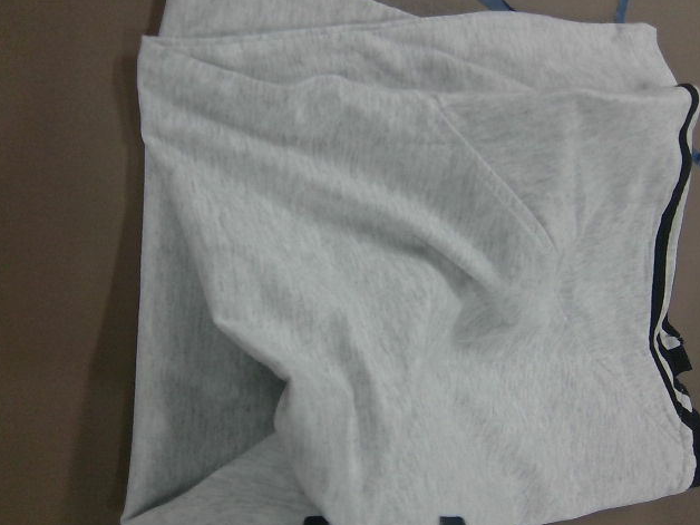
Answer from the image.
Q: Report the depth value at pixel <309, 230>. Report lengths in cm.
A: 22.8 centimetres.
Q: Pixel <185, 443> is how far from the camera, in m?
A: 0.208 metres.
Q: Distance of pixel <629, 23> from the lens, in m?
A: 0.345 metres.
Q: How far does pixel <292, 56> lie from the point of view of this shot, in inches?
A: 8.8 inches.
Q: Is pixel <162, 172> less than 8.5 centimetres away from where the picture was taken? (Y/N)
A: N.
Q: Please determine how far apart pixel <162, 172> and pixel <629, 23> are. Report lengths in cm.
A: 32.1 centimetres.
